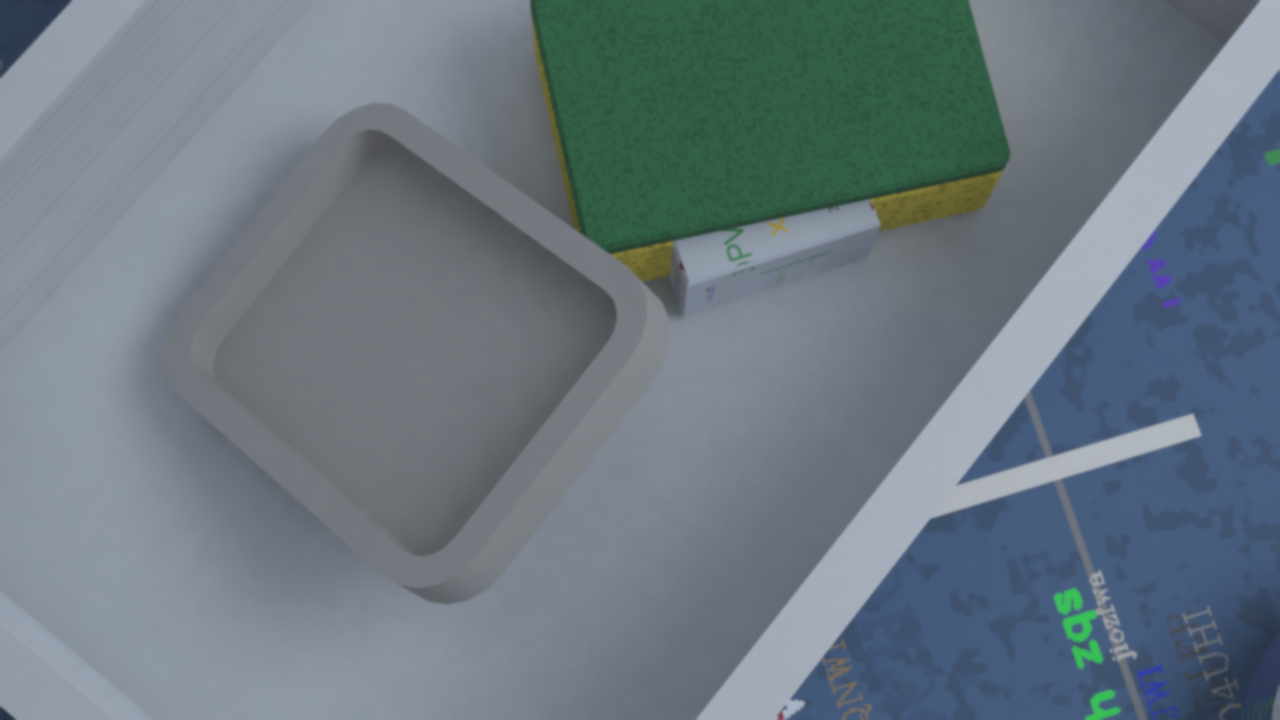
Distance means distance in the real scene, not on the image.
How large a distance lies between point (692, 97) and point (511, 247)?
0.052 m

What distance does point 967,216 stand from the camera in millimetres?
524

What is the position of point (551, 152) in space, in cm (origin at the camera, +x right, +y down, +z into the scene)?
(-2.1, -4.8, 52.7)

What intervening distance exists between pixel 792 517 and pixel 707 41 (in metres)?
0.108

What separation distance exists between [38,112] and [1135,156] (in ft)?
0.815

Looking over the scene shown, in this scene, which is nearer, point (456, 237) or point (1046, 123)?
point (456, 237)

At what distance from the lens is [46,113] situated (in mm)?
454

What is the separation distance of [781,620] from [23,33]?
240mm

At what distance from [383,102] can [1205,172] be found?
0.636 feet

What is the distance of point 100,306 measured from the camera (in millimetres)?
517

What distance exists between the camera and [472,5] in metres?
0.536

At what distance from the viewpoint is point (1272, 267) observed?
525 millimetres

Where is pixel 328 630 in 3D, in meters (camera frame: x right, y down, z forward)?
(-0.069, 0.060, 0.500)

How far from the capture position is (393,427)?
0.482 meters

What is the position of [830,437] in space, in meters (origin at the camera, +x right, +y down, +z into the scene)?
(0.043, 0.018, 0.512)

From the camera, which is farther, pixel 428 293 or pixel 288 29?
pixel 288 29

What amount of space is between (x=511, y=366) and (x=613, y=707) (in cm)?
8.1

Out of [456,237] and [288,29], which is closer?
[456,237]

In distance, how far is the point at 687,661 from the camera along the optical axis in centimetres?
49.9

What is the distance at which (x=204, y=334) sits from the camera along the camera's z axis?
1.654 ft

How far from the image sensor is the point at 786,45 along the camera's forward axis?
49.7 centimetres
